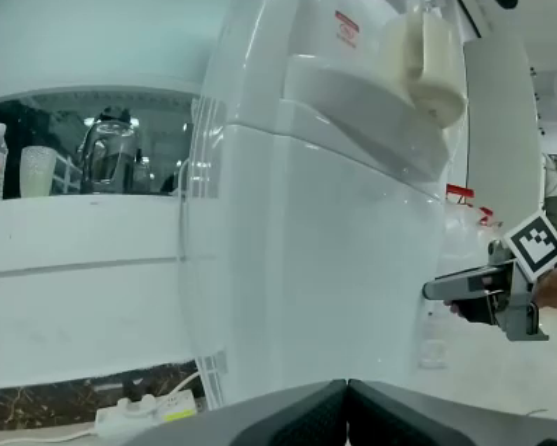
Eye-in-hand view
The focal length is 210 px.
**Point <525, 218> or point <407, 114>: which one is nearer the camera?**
point <407, 114>

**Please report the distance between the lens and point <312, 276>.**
about 0.142 m

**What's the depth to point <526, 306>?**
about 0.125 m

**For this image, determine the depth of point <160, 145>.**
about 0.370 m

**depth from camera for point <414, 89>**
about 0.134 m

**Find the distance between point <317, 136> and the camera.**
about 0.142 m

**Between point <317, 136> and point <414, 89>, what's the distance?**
about 0.087 m

